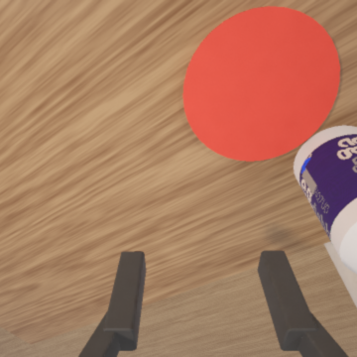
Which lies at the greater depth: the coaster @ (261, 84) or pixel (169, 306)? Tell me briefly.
Between the coaster @ (261, 84) and pixel (169, 306), the object deeper in the scene is pixel (169, 306).
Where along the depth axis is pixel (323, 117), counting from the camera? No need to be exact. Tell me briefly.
The distance between the lens and pixel (323, 117) is 8 inches.
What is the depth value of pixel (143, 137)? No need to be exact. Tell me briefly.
In camera coordinates, pixel (143, 137) has a depth of 9 inches.
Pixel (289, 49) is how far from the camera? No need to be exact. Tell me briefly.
From the lens, pixel (289, 49) is about 7 inches away.
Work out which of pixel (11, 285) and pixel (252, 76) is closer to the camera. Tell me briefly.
In the comparison between pixel (11, 285) and pixel (252, 76), the closer to the camera is pixel (252, 76).
